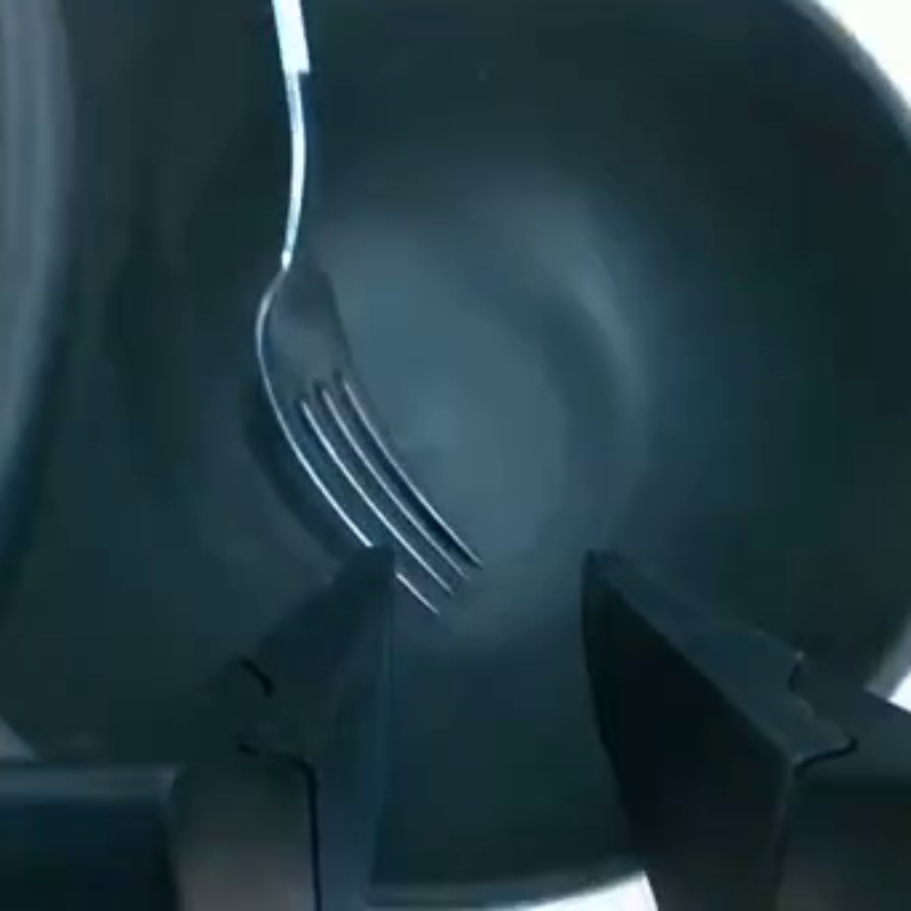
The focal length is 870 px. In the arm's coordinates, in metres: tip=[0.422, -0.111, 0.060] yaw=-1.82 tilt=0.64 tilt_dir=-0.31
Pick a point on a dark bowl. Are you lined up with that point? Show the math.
Dark bowl: pixel (835, 299)
Spot straight below the gripper: (448, 620)
Offset right in the picture ≈ 0.062 m
Offset up in the picture ≈ 0.050 m
Picture right, in the arm's axes = (cos(yaw), sin(yaw)) = (cos(-1.82), sin(-1.82)) = (-0.247, -0.969)
Picture up, in the arm's axes = (-sin(yaw), cos(yaw)) = (0.969, -0.247)
Move = offset right × picture right + offset up × picture up = 0.062 × (-0.247, -0.969) + 0.050 × (0.969, -0.247) = (0.033, -0.072) m
Target = tip + move = (0.422, -0.111) + (0.033, -0.072) = (0.455, -0.183) m
Length of the move = √(0.033² + (-0.072)²) = 0.079 m
Lined up (within 0.02 m)? 0.079 ≥ 0.02, so no
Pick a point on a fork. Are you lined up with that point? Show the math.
Fork: pixel (342, 446)
Spot straight below the gripper: (448, 620)
Offset right in the picture ≈ -0.021 m
Offset up in the picture ≈ 0.033 m
Picture right, in the arm's axes = (cos(yaw), sin(yaw)) = (cos(-1.82), sin(-1.82)) = (-0.247, -0.969)
Picture up, in the arm's axes = (-sin(yaw), cos(yaw)) = (0.969, -0.247)
Move = offset right × picture right + offset up × picture up = -0.021 × (-0.247, -0.969) + 0.033 × (0.969, -0.247) = (0.037, 0.012) m
Target = tip + move = (0.422, -0.111) + (0.037, 0.012) = (0.459, -0.099) m
Length of the move = √(0.037² + 0.012²) = 0.039 m
Lined up (within 0.02 m)? 0.039 ≥ 0.02, so no
